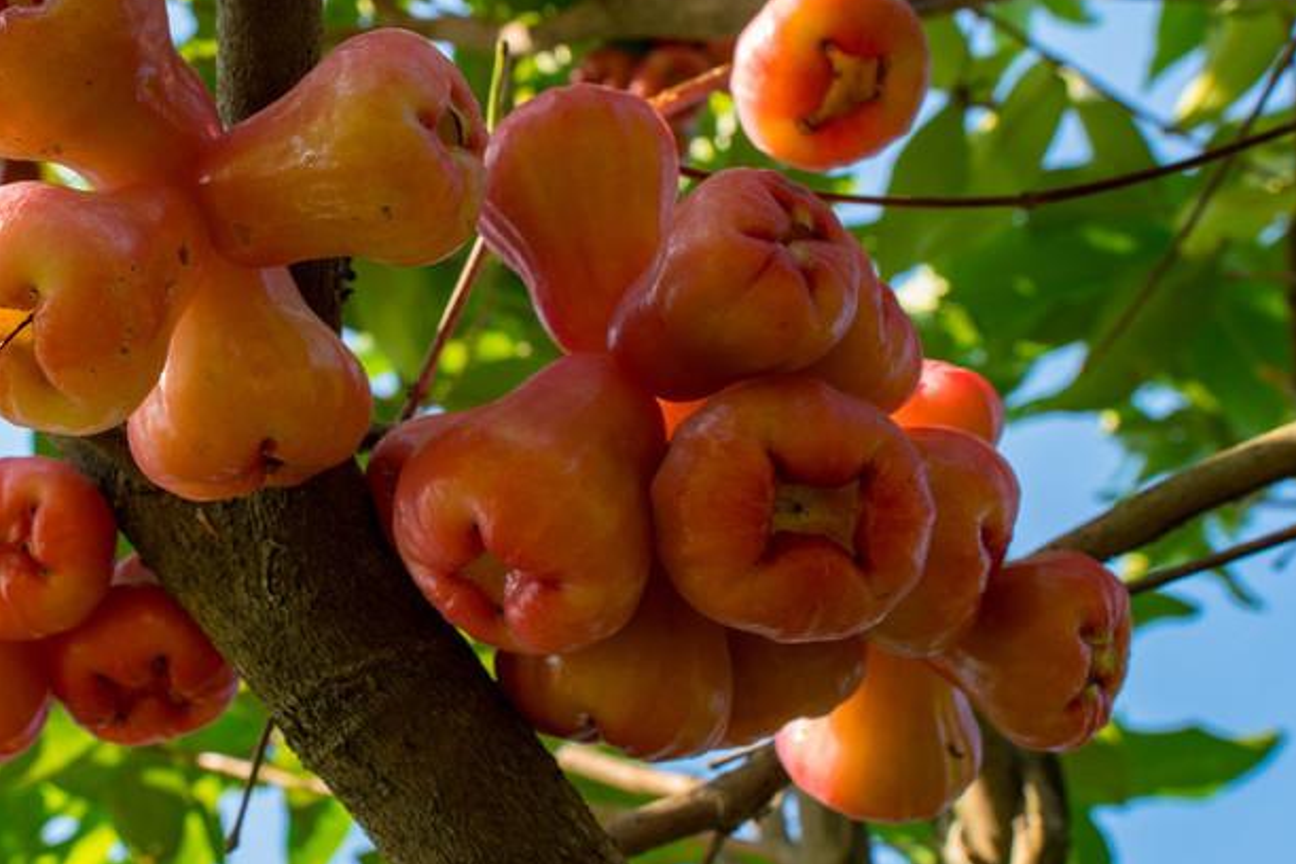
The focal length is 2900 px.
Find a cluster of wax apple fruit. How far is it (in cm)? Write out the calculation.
Location: (744, 458)
Opposite edges: (591, 85), (896, 816)
Span in pixels = √((896 − 591)² + (816 − 85)²) = 792 px
True span ≈ 14.5 cm
Depth = focal length × true span ÷ span in pixels = 2900 × 14.5 ÷ 792 = 53.1 cm
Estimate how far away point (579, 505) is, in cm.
50.2
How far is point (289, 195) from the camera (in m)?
0.493
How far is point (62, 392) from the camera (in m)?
0.477
